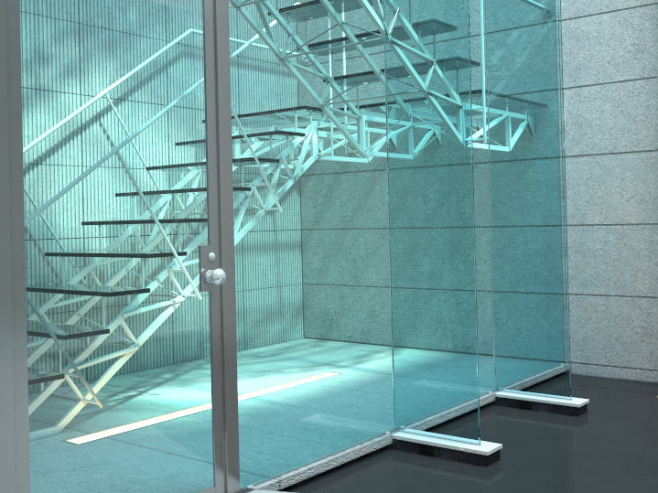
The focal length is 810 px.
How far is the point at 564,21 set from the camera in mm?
4826

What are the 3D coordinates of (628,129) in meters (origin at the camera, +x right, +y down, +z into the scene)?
(1.67, -0.66, 4.64)

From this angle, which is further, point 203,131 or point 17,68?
point 203,131

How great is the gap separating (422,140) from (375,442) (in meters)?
1.21

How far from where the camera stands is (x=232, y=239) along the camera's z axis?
2.61m

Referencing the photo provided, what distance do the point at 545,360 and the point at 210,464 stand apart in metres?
2.02

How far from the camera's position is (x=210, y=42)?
253cm

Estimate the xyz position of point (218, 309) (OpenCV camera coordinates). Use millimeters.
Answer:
(-352, 200, 2566)

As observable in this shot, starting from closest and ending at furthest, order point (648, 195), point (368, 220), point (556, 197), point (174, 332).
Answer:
point (174, 332) → point (368, 220) → point (556, 197) → point (648, 195)

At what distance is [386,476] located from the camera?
2.99 meters

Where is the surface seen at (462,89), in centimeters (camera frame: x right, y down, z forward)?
(51, -61, 315)

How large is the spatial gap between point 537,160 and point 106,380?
2507 millimetres

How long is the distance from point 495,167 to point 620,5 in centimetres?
137

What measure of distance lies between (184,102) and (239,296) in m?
0.65

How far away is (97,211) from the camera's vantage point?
2.19 meters

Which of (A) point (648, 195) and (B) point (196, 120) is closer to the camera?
(B) point (196, 120)

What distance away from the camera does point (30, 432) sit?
79.9 inches

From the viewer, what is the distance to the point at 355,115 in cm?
318

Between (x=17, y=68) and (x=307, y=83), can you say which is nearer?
(x=17, y=68)

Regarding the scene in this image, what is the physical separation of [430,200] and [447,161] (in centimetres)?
17

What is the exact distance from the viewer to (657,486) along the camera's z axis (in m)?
2.88

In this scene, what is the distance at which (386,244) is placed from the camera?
3.35 meters

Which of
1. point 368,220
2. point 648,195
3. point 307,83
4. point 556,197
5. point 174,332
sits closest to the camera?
point 174,332
